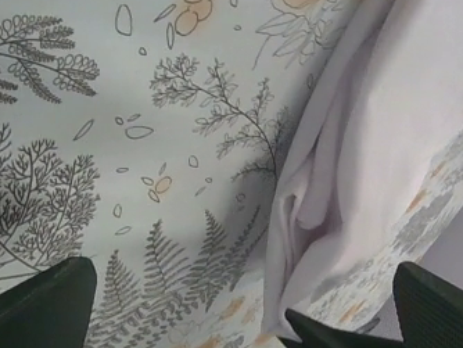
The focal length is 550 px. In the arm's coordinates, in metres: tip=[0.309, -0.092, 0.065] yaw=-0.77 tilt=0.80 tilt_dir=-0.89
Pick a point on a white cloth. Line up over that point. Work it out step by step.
White cloth: pixel (444, 24)
Going straight down, the gripper lands at: (122, 168)
Offset right in the picture ≈ 0.141 m
Offset up in the picture ≈ -0.006 m (measured in the arm's xy plane; from this camera angle, the point appears above the landing spot)
Picture right, in the arm's axes = (cos(yaw), sin(yaw)) = (cos(-0.77), sin(-0.77)) = (0.718, -0.696)
Picture up, in the arm's axes = (-sin(yaw), cos(yaw)) = (0.696, 0.718)
Move = offset right * picture right + offset up * picture up = 0.141 * (0.718, -0.696) + (-0.006) * (0.696, 0.718) = (0.097, -0.102) m
Goal = tip + move = (0.309, -0.092) + (0.097, -0.102) = (0.406, -0.194) m
Length of the move = sqrt(0.097^2 + (-0.102)^2) = 0.141 m
Lined up before moving (within 0.02 m)? 0.141 >= 0.02, so no
